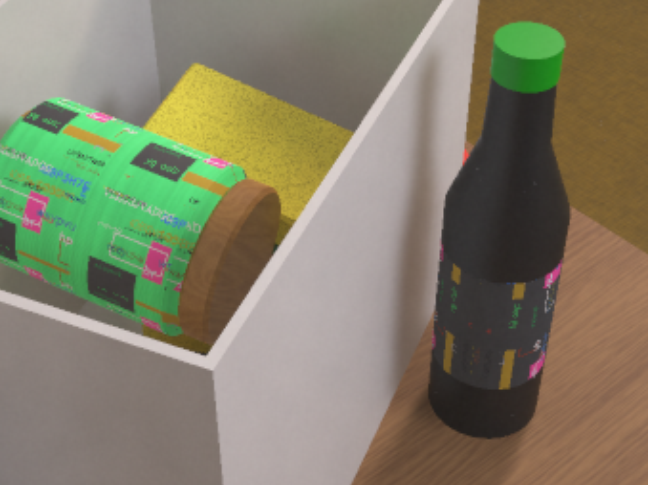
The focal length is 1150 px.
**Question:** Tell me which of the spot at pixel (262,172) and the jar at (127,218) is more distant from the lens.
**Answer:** The spot at pixel (262,172) is more distant.

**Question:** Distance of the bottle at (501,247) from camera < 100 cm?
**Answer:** yep

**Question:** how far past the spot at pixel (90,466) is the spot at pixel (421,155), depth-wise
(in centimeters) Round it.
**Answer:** Something like 12 cm.

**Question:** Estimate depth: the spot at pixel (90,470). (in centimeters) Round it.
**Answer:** 43 cm or so.

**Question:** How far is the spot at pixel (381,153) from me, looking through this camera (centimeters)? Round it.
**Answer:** About 49 cm.

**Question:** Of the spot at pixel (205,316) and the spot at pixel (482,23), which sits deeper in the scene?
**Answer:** That would be the spot at pixel (482,23).

